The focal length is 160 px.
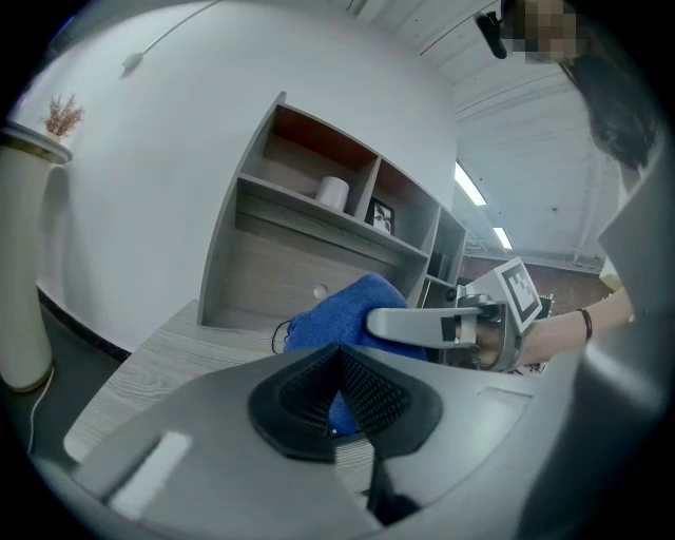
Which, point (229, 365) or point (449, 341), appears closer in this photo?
point (449, 341)

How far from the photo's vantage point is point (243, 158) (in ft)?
0.870

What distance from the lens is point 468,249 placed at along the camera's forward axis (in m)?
4.458

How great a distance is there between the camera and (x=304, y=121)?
0.322 m

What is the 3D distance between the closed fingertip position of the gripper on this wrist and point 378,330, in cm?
3.1

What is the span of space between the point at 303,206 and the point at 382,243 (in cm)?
29.4

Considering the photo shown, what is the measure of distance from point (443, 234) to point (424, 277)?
0.365 metres

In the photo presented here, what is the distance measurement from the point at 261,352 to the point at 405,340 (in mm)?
294

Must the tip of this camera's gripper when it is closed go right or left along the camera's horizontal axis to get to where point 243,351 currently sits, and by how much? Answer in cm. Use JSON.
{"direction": "left", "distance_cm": 19.4}

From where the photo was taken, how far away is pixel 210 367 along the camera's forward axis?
0.624 feet

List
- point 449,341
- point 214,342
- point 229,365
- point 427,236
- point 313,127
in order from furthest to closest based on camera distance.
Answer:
1. point 427,236
2. point 313,127
3. point 214,342
4. point 229,365
5. point 449,341

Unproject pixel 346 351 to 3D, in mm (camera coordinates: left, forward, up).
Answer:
(-6, 98, -56)

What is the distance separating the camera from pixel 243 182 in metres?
0.297

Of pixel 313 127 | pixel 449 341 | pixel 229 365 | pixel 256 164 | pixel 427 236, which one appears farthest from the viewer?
pixel 427 236

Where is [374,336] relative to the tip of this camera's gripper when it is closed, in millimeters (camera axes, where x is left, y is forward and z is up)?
(-25, 19, -7)

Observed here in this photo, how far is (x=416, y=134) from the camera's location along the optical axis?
634mm

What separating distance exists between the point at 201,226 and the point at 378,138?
736mm

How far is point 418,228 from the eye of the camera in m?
0.602

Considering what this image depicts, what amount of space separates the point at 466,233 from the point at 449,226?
100 mm

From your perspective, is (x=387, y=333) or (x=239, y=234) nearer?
(x=387, y=333)

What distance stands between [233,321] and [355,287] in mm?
370

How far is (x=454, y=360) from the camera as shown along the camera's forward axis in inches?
5.18

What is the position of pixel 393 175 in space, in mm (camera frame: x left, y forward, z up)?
(-187, 463, 303)

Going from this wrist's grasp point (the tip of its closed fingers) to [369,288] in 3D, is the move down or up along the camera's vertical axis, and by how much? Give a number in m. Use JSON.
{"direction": "up", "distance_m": 0.032}

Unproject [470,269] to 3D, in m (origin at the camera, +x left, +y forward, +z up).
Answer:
(-4.479, 4.384, -0.072)

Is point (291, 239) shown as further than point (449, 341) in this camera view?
Yes

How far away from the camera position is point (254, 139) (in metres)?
0.265
